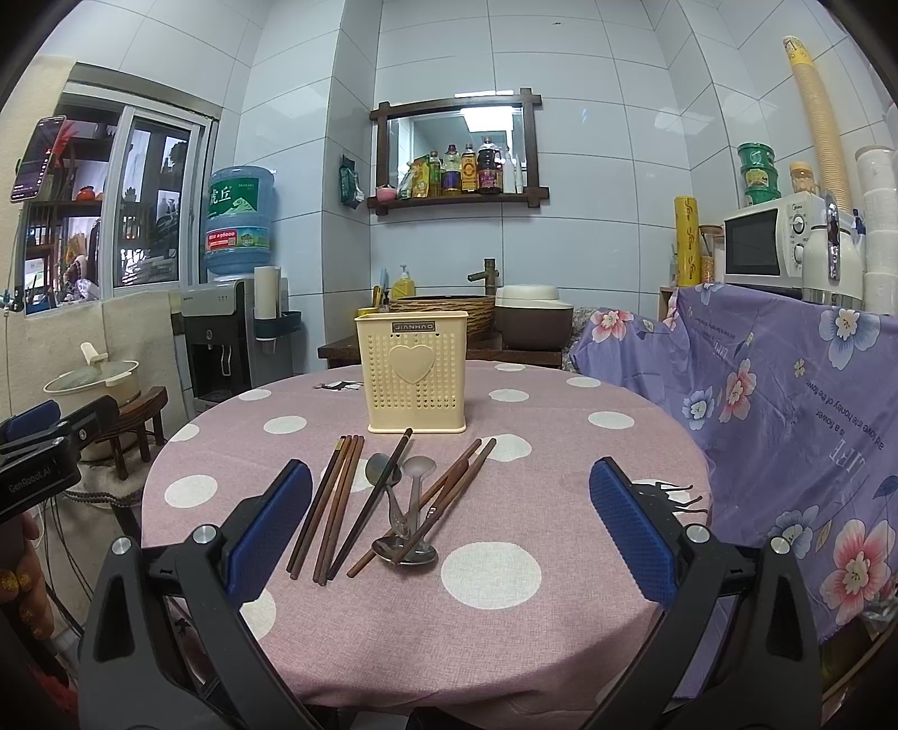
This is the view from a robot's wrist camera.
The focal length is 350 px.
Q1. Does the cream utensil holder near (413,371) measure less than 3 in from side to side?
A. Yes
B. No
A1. B. No

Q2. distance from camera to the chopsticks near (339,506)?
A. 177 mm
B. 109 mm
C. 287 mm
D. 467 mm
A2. C. 287 mm

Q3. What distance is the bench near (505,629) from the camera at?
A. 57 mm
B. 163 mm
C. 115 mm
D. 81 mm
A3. B. 163 mm

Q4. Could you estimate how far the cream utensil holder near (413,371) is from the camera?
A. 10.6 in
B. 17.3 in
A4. B. 17.3 in

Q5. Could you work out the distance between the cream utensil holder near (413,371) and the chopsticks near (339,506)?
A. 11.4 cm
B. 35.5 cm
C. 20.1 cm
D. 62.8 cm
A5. C. 20.1 cm

